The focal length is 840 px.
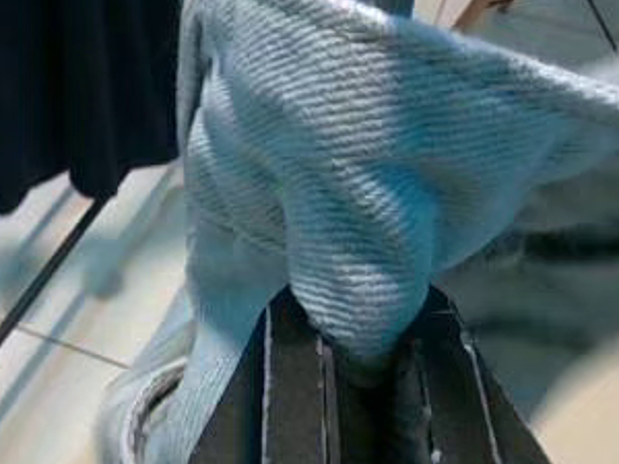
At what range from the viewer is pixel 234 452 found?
0.245 feet

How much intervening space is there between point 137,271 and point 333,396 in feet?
3.392

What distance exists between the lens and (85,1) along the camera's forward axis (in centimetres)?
73.4

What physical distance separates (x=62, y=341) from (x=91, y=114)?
0.320 m

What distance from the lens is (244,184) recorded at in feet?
0.303

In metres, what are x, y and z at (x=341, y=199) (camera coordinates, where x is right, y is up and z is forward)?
(0.003, 0.003, 0.079)

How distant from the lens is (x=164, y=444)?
12.4cm

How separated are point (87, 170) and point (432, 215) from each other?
82.9cm

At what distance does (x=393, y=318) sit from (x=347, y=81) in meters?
0.024

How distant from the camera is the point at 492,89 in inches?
2.87

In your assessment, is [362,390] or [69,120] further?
[69,120]

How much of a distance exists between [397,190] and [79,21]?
0.726m

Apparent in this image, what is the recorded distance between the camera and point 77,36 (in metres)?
0.754

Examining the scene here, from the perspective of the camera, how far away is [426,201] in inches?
3.13

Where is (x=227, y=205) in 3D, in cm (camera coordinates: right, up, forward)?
(-1.0, 0.3, 9.9)

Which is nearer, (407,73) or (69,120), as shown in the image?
(407,73)

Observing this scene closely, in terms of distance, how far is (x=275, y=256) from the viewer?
0.096 m

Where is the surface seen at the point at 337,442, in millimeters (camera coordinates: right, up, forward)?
(2, -18, 74)

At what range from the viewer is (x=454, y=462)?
0.073 metres

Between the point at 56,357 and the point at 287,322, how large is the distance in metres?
0.961
